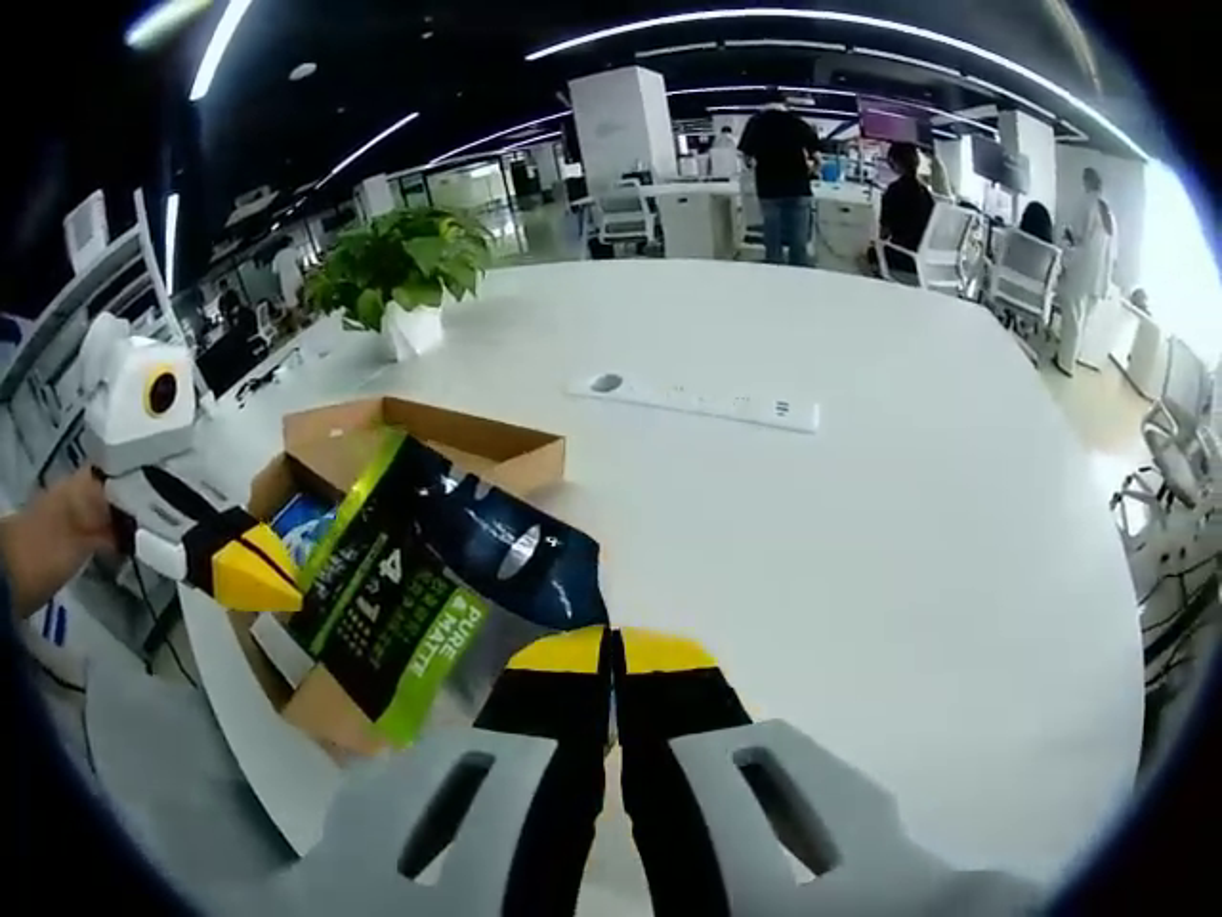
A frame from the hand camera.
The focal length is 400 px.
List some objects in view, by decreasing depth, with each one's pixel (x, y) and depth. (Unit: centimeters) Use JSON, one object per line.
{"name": "white pillar", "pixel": [545, 157], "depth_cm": 482.2}
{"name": "white pillar", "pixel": [375, 197], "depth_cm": 456.2}
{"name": "white pillar", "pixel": [623, 121], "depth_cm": 391.8}
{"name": "white office chair", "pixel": [623, 213], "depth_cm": 281.2}
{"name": "white office chair", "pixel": [751, 222], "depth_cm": 245.8}
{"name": "green potted plant", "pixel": [390, 276], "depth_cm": 56.3}
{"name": "white power strip", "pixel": [787, 413], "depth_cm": 39.8}
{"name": "brown cardboard box", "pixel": [327, 449], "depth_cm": 35.8}
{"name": "blue packet", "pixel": [304, 522], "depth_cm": 34.1}

